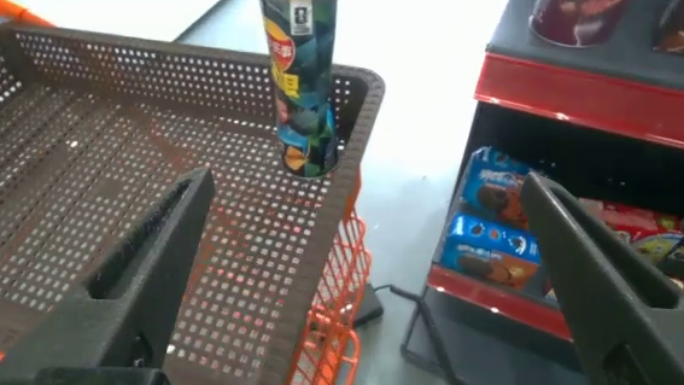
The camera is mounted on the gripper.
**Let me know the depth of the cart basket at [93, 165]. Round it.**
46 cm.

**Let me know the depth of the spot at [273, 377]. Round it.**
25 cm.

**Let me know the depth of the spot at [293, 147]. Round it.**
39 cm.

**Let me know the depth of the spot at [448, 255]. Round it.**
62 cm.

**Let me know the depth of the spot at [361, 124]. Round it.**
37 cm.

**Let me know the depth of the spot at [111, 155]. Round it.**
46 cm.

